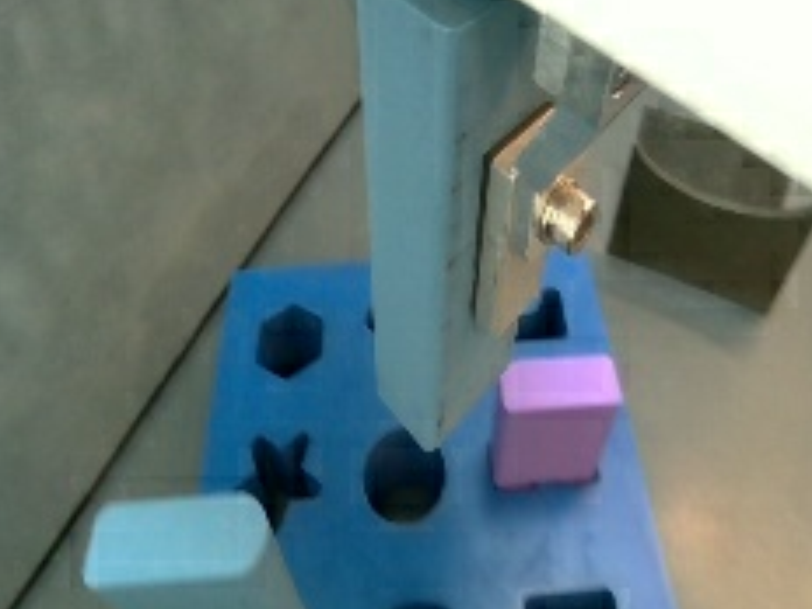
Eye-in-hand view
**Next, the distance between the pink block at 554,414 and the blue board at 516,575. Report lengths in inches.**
2.4

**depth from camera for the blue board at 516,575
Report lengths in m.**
0.256

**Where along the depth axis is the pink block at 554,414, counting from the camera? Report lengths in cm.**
24.2

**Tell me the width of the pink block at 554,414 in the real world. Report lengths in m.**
0.051

